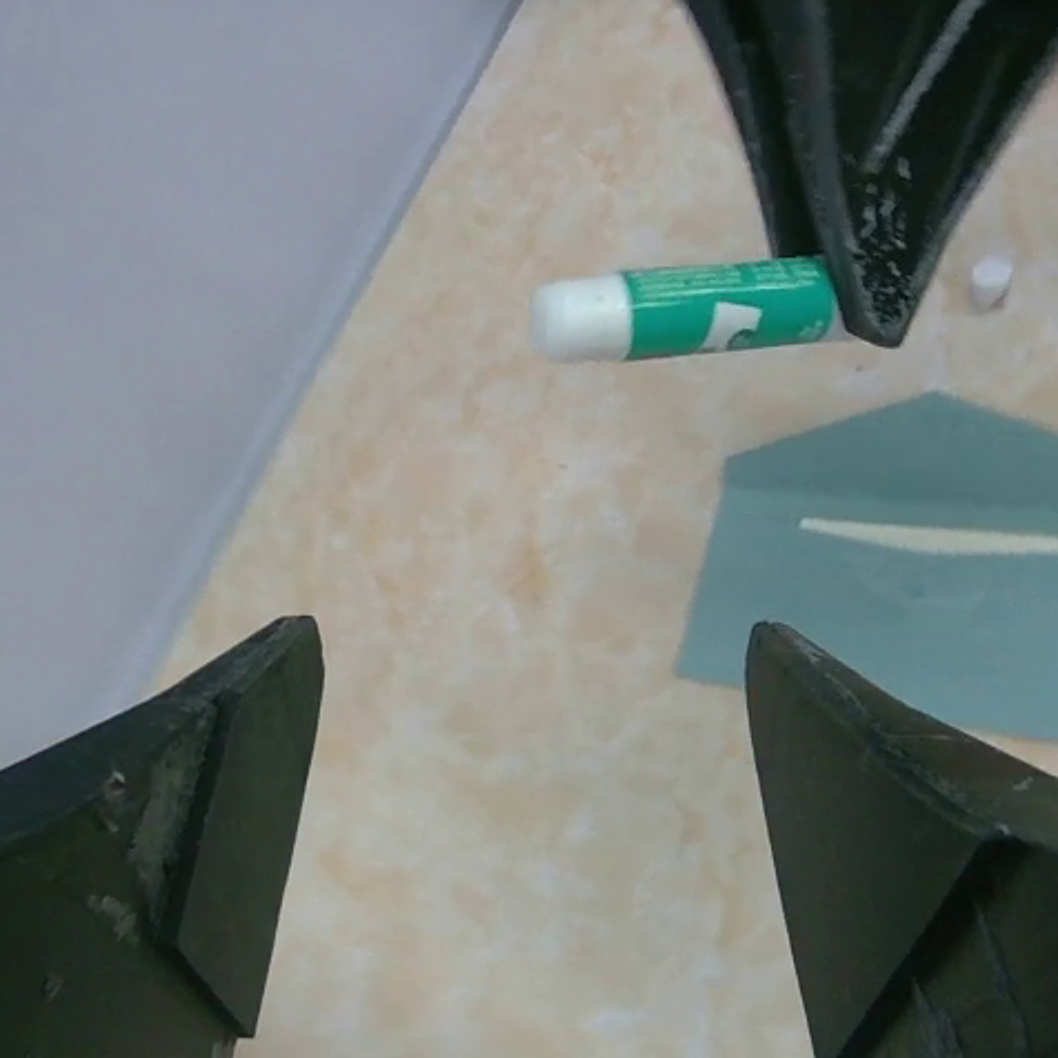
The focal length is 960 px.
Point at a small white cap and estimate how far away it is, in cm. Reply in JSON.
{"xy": [579, 307], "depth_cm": 19.7}
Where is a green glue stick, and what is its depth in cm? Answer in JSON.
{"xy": [639, 314], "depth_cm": 19.8}
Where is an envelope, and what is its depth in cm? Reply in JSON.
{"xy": [965, 545], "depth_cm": 46.4}
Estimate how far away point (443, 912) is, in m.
0.500
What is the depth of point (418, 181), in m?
0.793
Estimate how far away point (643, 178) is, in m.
0.679
